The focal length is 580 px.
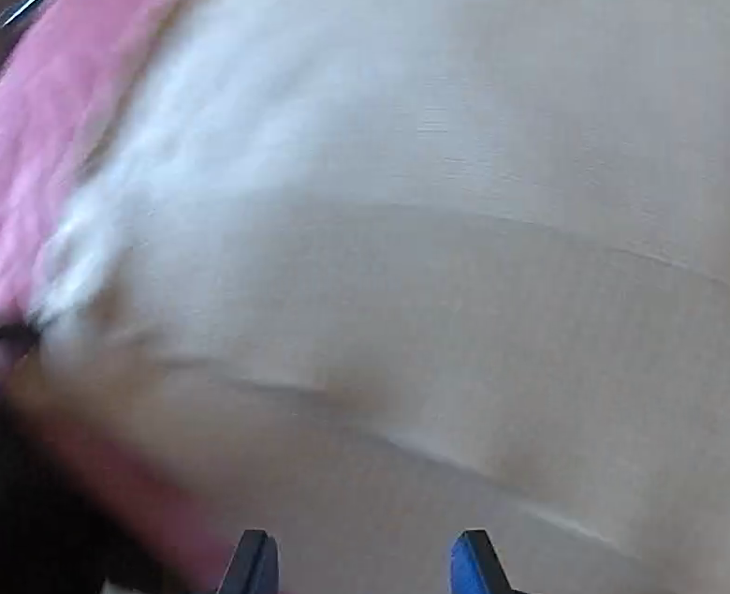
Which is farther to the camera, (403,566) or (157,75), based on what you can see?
(157,75)

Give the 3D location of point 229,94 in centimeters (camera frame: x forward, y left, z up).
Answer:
(26.3, 6.5, 10.0)

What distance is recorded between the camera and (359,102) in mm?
211

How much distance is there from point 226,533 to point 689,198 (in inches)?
7.17

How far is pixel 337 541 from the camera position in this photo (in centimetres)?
16.3

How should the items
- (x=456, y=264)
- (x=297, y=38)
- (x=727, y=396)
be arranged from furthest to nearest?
(x=297, y=38) > (x=456, y=264) > (x=727, y=396)

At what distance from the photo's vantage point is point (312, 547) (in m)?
0.166

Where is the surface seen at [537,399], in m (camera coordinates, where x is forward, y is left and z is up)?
(0.147, -0.046, -0.027)

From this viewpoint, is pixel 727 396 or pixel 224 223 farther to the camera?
pixel 224 223

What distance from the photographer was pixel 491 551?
0.100m

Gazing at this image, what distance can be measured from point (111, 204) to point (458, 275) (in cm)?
20.6

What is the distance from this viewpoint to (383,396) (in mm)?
171

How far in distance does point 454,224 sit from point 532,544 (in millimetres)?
96

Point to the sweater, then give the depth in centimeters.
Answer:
(561, 159), 16.3 centimeters

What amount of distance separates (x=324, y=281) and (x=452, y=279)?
0.046 metres

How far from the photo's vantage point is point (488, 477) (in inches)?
5.83

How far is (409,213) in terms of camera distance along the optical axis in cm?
18.4

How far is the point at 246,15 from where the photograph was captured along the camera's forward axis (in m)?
0.279
